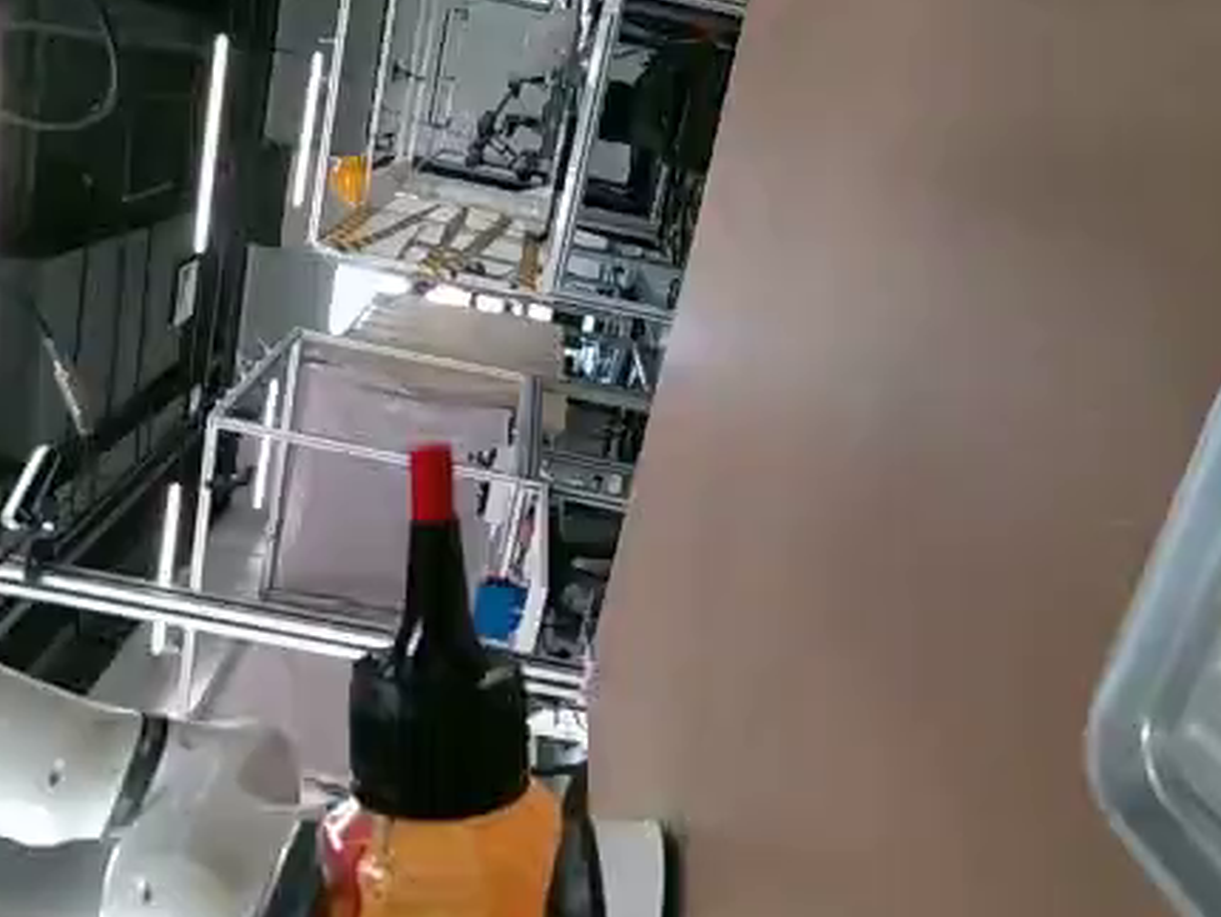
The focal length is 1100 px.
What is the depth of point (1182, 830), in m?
0.286
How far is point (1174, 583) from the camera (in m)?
0.300
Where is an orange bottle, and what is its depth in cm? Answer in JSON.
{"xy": [441, 850], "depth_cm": 12.6}
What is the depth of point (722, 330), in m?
1.011
